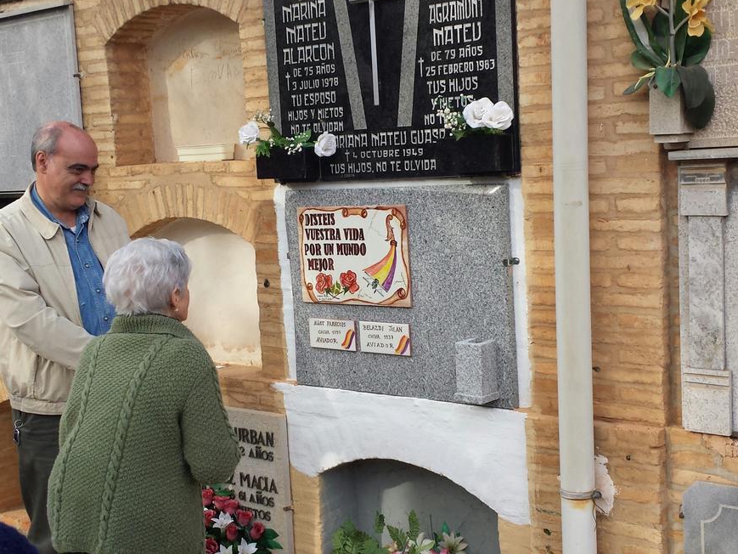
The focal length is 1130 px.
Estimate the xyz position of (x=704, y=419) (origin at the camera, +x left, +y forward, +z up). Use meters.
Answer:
(-1.30, 4.38, -0.55)

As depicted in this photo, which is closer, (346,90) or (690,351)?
(690,351)

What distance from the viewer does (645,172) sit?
4341 millimetres

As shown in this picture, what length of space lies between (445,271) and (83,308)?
1561 millimetres

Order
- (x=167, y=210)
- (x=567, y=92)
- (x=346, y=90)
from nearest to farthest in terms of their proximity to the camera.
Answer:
1. (x=567, y=92)
2. (x=346, y=90)
3. (x=167, y=210)

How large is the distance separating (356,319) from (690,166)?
1.77m

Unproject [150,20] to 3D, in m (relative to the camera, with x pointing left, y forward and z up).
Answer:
(1.22, 6.27, 1.43)

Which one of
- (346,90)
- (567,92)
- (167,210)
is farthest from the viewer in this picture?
(167,210)

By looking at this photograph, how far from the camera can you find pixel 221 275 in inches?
255

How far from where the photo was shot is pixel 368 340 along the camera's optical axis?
5.28 meters

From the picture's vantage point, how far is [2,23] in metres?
6.84

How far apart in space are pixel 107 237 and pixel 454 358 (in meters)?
1.61

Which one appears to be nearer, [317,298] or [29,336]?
[29,336]

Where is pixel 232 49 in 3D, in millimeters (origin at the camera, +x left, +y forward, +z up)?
(752, 6174, 1249)

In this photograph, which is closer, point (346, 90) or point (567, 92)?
point (567, 92)

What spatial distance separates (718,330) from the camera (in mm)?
4291

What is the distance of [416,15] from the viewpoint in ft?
15.9

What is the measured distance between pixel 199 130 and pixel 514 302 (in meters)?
2.46

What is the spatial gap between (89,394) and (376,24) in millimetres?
2290

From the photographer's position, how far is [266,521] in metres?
5.89

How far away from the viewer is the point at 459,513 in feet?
18.0

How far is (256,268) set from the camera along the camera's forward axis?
6027 mm

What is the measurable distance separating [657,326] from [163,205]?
291 cm
